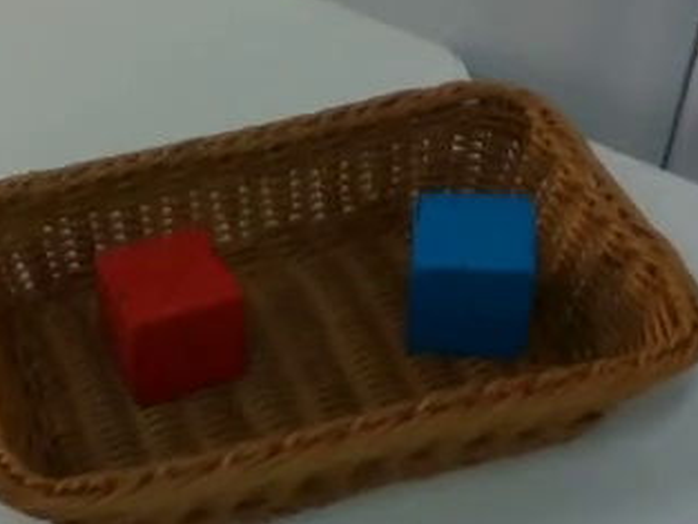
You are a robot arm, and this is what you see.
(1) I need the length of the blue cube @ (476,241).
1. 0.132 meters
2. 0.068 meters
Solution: 2
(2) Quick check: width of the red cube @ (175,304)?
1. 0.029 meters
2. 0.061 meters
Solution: 2
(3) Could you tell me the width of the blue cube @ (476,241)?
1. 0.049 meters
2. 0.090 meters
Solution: 1
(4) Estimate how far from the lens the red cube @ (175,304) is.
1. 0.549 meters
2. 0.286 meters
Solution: 1
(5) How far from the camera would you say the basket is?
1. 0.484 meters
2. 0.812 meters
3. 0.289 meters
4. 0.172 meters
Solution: 1
